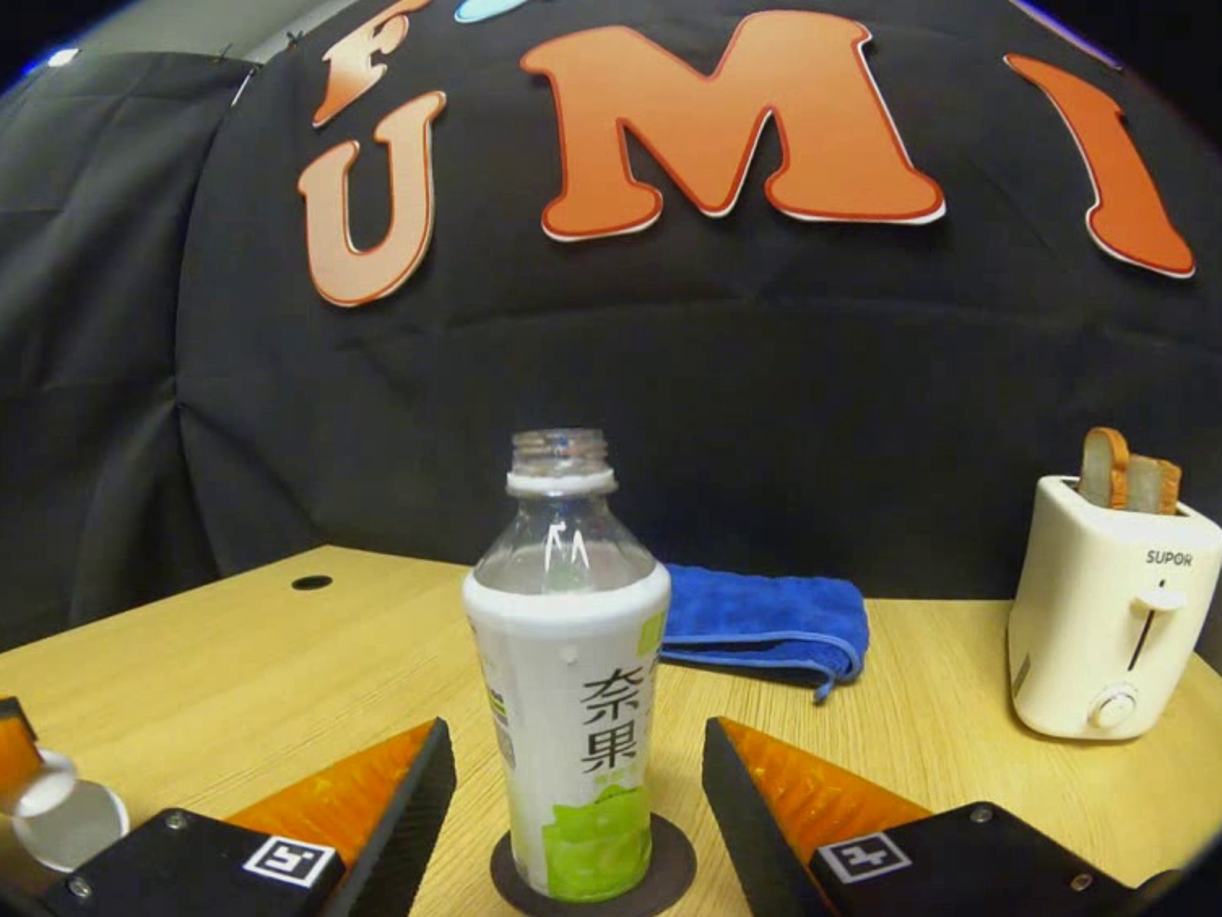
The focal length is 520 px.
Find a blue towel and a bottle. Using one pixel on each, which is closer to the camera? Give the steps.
Blue towel: at (771, 621), depth ≈ 34.0 cm
Bottle: at (567, 673), depth ≈ 11.8 cm
Comparison: 11.8 < 34.0
Answer: bottle
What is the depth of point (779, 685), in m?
0.319
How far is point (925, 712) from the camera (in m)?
0.256
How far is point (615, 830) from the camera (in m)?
0.139
